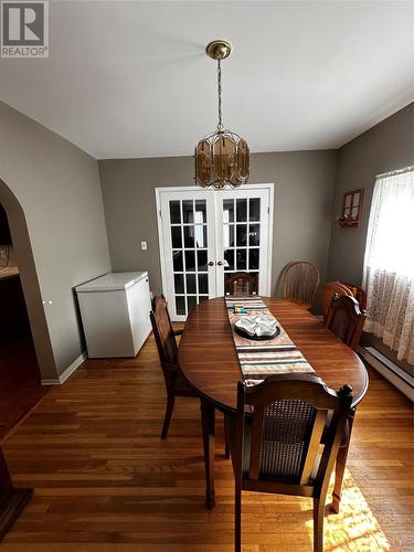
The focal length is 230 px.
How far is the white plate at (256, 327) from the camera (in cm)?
154.3
